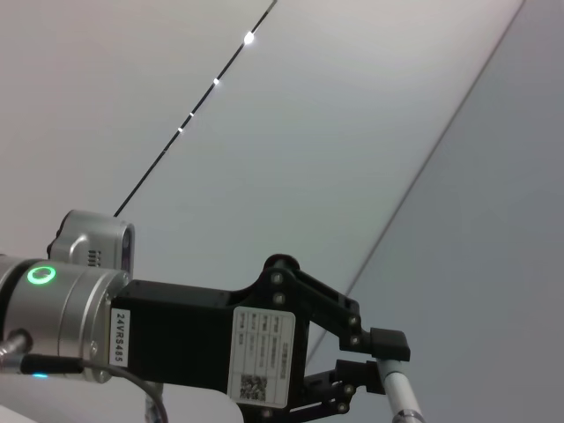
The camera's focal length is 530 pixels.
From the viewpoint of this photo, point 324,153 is 32 in away.
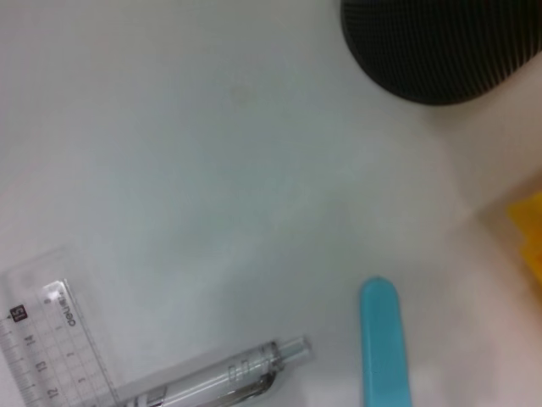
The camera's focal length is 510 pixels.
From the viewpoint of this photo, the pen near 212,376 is 8 in away.
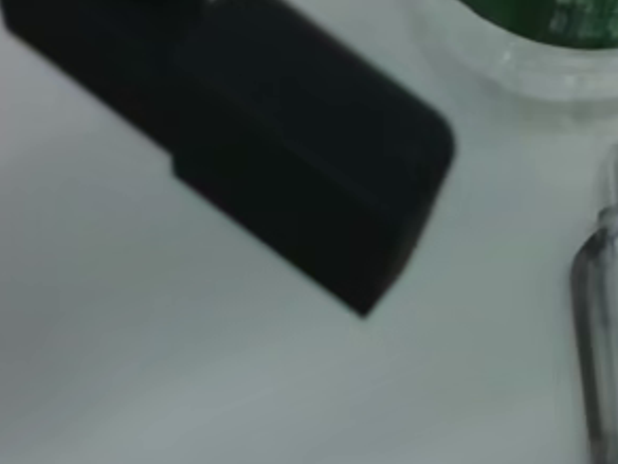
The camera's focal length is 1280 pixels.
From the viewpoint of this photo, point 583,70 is 8 in away.
